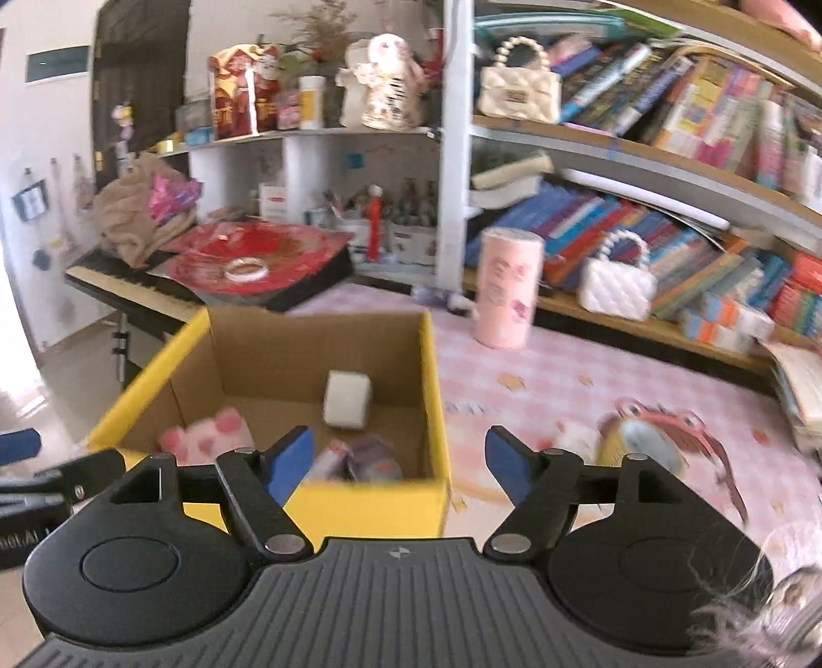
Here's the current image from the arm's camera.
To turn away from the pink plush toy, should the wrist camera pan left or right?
right

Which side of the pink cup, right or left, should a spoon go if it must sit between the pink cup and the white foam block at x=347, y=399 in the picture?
left

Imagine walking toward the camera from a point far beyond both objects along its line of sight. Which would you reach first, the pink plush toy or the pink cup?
the pink cup

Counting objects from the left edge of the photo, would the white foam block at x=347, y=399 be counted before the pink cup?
yes

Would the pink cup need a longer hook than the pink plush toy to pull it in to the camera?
yes

